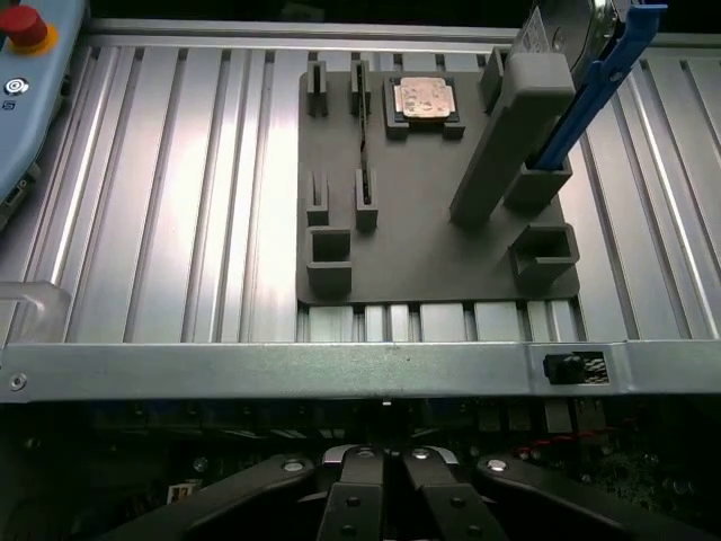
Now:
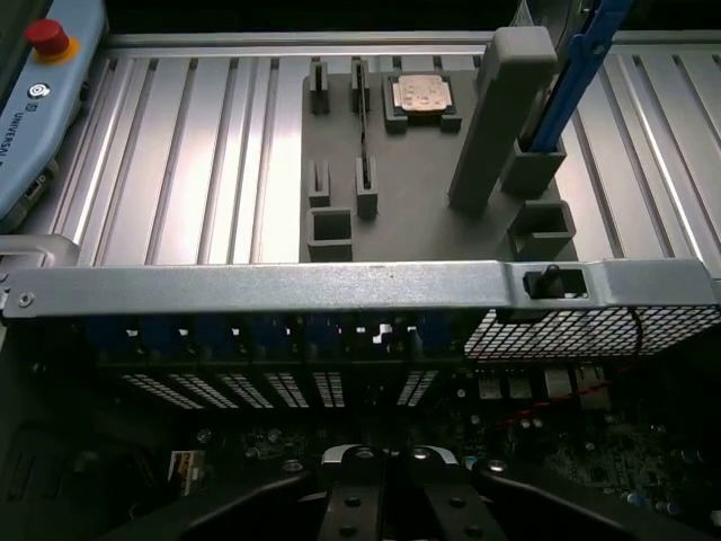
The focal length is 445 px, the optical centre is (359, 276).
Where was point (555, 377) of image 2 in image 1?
[555, 410]
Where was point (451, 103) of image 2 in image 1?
[454, 109]
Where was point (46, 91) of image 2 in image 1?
[25, 87]
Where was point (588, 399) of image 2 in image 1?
[588, 439]
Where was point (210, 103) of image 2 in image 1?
[201, 98]
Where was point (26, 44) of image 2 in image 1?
[1, 33]
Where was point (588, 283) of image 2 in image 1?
[609, 366]
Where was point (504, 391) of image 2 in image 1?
[503, 423]
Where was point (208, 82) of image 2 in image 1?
[199, 76]
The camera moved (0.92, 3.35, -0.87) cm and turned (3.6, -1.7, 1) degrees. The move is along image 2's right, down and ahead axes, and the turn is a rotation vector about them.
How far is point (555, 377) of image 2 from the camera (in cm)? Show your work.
In image 1: (555, 410)
Lens distortion: small
Corrected for the turn = (555, 410) rotated by (-3.6, 1.7, -1) degrees = (578, 440)
Disparity in y = 440 - 377 = 63 px
Pixels from centre = 440 - 276 = 164 px
Depth = (focal length * move down - pixels from centre * move ahead) / disparity = (445 * 3.35 - 164 * (-0.87)) / 63 = (1490.75 - (-142.68)) / 63 = 1633.43 / 63 = 25.9 cm
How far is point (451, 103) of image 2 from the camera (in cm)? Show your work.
In image 1: (454, 109)
Lens distortion: small
Corrected for the turn = (454, 109) rotated by (-3.6, 1.7, -1) degrees = (463, 138)
Disparity in y = 138 - 103 = 35 px
Pixels from centre = 138 - 276 = -138 px
Depth = (focal length * move down - pixels from centre * move ahead) / disparity = (445 * 3.35 - (-138) * (-0.87)) / 35 = (1490.75 - 120.06) / 35 = 1370.69 / 35 = 39.2 cm
